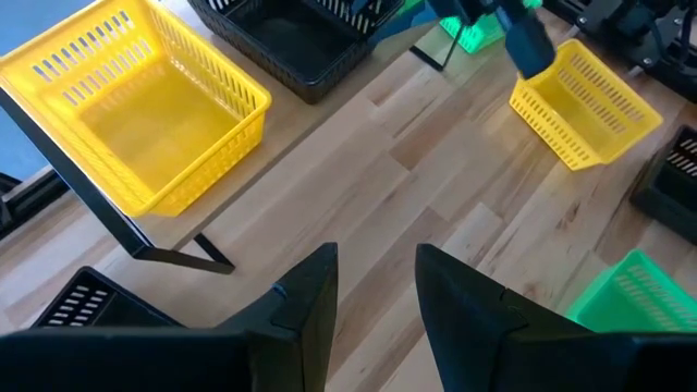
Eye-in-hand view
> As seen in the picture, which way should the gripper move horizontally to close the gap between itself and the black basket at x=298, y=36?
left
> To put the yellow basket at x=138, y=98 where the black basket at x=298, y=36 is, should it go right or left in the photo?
right
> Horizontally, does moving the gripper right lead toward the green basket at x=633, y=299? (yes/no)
yes
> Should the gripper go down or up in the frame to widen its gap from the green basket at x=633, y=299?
up
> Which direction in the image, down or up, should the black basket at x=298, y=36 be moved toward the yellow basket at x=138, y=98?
down
